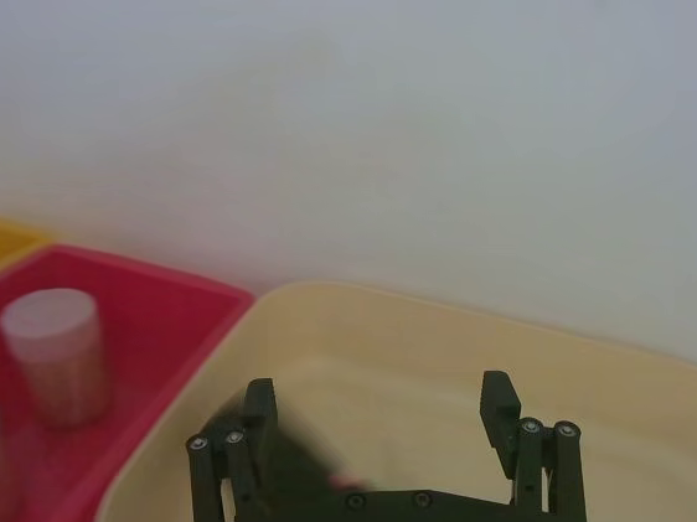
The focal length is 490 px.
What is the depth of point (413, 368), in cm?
37.7
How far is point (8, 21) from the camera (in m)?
0.34
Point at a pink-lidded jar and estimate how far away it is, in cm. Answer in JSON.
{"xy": [50, 325], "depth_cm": 28.1}
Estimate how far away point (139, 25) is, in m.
0.31
